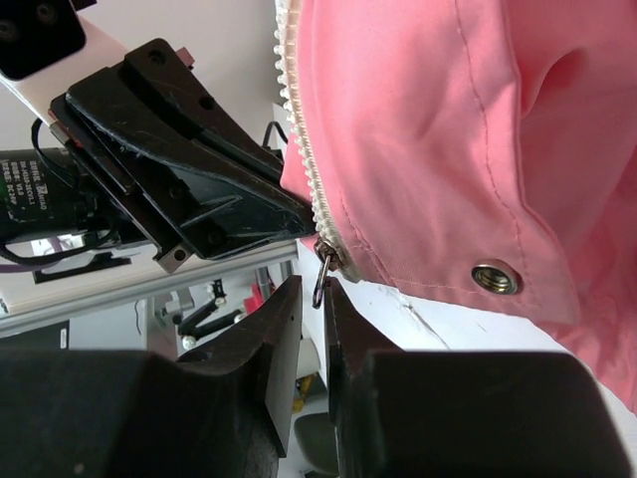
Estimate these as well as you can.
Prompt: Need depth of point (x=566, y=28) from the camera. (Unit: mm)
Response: 81 mm

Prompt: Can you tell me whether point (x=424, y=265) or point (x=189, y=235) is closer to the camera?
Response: point (x=424, y=265)

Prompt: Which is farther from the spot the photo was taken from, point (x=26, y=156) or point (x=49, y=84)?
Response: point (x=26, y=156)

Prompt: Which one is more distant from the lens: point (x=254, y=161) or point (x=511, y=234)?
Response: point (x=254, y=161)

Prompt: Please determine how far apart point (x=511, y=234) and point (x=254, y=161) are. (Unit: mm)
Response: 118 mm

